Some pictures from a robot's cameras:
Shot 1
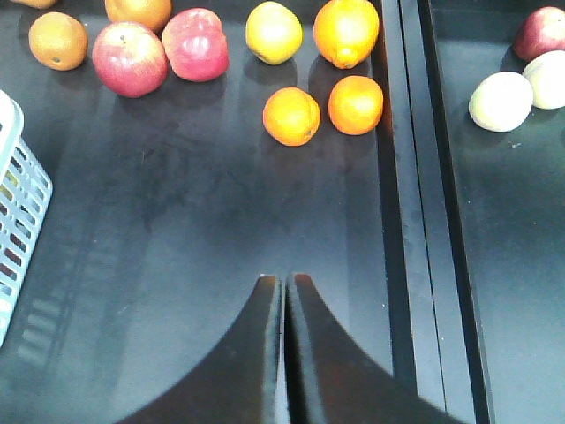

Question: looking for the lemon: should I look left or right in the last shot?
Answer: right

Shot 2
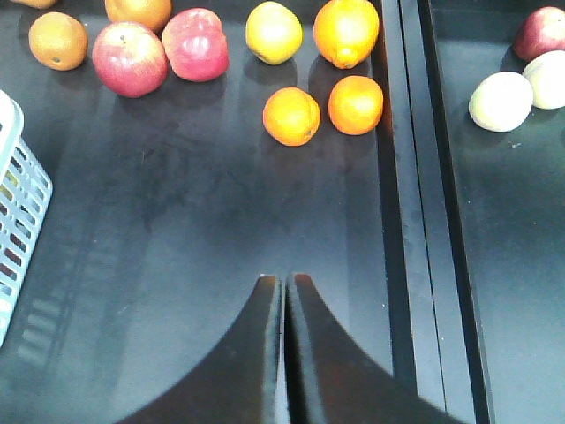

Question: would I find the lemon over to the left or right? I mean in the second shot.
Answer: right

